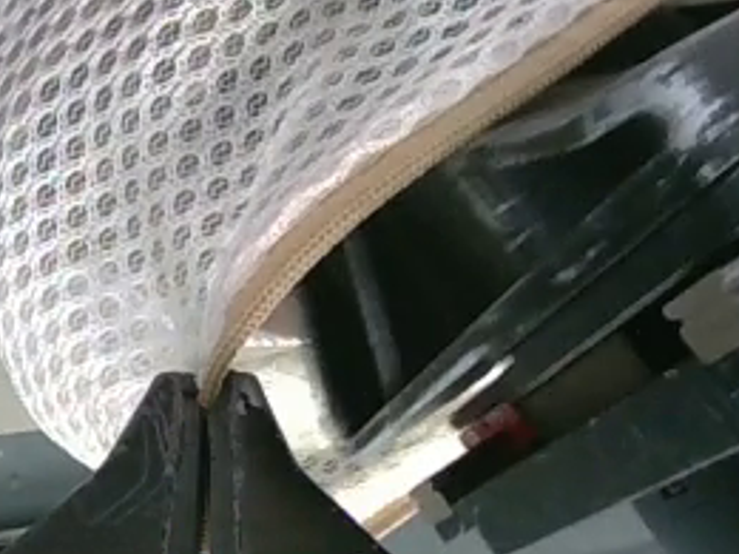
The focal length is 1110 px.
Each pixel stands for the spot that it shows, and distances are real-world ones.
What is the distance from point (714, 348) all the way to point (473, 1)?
5.7cm

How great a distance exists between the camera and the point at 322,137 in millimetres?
139

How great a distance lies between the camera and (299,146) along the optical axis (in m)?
0.140

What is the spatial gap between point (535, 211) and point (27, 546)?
7.6cm

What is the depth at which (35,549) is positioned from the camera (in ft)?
0.283

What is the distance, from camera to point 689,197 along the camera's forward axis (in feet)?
0.386

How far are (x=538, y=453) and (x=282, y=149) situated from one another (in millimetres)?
52

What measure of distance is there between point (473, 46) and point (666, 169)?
0.115 ft

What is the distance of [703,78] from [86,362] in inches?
3.49

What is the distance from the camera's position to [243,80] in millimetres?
145

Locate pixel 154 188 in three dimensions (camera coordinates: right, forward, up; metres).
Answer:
(-0.029, 0.148, 0.012)

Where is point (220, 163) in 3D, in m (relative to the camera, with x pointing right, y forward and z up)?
(-0.020, 0.145, 0.015)

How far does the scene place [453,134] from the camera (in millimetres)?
139

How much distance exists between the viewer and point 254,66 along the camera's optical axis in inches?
5.70

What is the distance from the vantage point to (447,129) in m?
0.139

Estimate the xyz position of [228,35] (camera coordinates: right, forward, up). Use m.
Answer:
(-0.019, 0.146, 0.032)

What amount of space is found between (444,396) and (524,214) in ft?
0.097

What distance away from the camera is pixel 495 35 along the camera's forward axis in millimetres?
144
